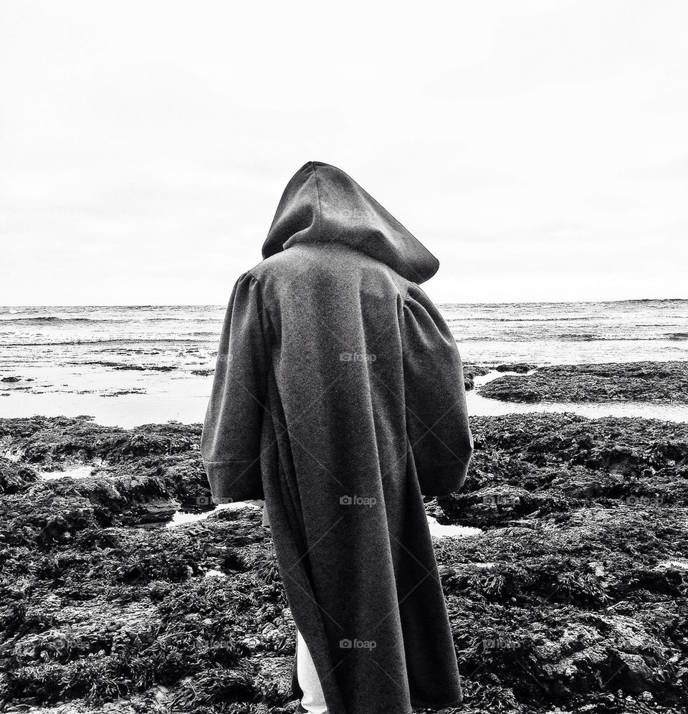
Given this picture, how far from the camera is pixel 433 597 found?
1922 mm

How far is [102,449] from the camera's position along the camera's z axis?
607 cm

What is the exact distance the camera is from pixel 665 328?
2720cm

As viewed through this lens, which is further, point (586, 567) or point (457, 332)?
point (457, 332)

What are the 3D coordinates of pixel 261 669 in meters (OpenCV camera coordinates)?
(-0.37, 1.38, 2.54)

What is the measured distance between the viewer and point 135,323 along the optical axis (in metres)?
38.2

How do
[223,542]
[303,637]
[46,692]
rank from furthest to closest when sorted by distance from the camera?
[223,542], [46,692], [303,637]

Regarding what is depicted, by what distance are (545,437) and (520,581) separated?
9.80 ft

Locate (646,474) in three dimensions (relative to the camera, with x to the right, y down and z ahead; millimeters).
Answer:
(2638, 1023, 5020)

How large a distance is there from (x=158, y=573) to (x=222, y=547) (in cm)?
45

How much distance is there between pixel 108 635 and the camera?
2723mm

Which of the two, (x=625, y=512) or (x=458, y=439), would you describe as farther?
(x=625, y=512)

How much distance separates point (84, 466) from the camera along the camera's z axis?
575cm

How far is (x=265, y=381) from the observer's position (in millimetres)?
1831

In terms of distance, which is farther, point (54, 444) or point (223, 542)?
point (54, 444)

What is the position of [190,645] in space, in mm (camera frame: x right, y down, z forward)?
(-713, 1345, 2680)

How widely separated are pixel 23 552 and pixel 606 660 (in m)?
3.34

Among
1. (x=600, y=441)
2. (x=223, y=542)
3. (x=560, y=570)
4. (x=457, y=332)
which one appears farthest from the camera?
(x=457, y=332)

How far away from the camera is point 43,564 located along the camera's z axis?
347 centimetres

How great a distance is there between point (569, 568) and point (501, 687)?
1064 mm

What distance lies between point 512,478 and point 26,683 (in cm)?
387

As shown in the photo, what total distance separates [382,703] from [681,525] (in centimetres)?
298

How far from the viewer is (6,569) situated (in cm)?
339
